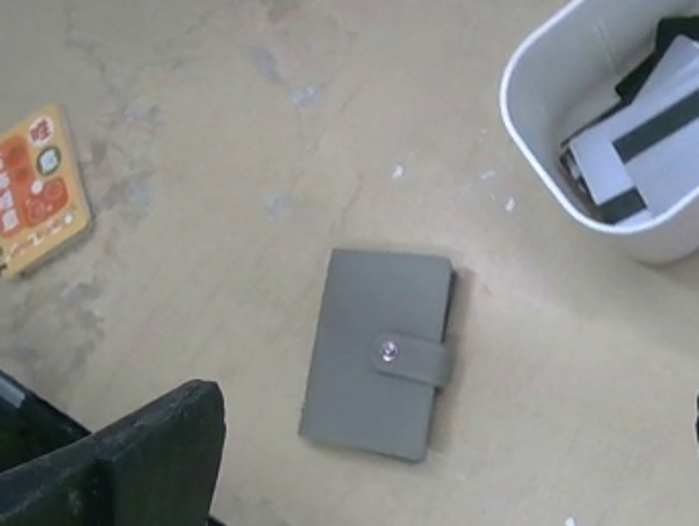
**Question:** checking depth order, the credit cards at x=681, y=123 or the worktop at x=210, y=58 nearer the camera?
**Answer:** the credit cards

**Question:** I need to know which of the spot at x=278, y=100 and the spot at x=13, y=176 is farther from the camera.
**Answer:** the spot at x=13, y=176

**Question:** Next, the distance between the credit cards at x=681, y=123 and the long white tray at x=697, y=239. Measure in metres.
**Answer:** 0.056m

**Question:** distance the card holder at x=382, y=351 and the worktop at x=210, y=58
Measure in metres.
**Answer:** 0.241m

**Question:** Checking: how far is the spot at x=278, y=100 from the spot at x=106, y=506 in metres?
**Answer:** 0.428m

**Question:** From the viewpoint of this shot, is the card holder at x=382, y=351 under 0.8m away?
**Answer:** yes

